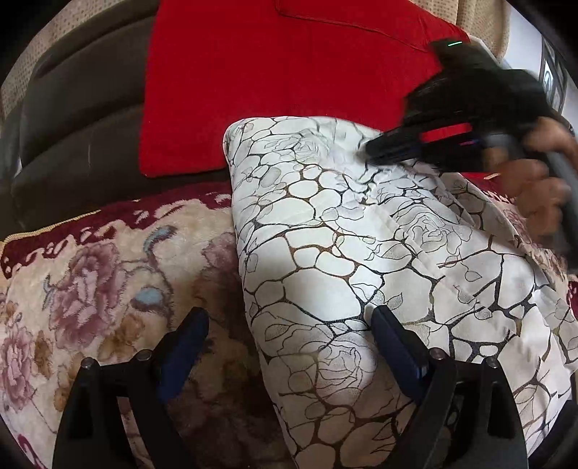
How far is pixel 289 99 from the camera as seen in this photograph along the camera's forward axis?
0.281m

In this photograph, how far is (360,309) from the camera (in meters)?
0.102

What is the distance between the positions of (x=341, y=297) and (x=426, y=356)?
50mm

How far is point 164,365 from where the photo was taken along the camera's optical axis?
65 millimetres

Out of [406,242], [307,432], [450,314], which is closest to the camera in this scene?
[307,432]

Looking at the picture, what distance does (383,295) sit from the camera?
109 millimetres

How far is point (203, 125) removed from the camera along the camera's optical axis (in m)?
0.269

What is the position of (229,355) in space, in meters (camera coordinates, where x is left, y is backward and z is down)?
(0.043, -0.147, 0.080)

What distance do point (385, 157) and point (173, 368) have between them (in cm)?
20.3

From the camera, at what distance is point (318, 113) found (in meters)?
0.291

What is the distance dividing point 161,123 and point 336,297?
1.104 feet

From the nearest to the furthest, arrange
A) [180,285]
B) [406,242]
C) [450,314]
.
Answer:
1. [450,314]
2. [406,242]
3. [180,285]

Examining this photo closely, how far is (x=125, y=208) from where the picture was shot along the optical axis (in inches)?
11.01

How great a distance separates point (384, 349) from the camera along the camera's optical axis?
0.270ft

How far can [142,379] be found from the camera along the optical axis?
55mm

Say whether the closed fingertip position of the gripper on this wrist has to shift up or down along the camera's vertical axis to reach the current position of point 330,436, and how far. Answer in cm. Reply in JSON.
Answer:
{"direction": "down", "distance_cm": 4.6}

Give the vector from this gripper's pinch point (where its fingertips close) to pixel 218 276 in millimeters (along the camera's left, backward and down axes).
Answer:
(62, -60, -9)

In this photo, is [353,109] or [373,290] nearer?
[373,290]

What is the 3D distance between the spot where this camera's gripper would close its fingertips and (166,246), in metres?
0.158

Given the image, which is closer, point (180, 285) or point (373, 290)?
point (373, 290)

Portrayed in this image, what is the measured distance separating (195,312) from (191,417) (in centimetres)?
8.9

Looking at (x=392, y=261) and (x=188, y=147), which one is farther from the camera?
(x=188, y=147)

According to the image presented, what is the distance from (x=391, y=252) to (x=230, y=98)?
0.301m

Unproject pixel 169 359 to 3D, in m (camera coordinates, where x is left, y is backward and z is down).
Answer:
(0.046, -0.069, 0.043)

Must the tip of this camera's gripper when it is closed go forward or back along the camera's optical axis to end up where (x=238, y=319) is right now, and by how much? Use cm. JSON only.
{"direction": "forward", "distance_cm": 3.7}

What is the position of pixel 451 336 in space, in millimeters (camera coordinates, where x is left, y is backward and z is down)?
(-88, -89, 48)

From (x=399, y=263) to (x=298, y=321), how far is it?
0.069 m
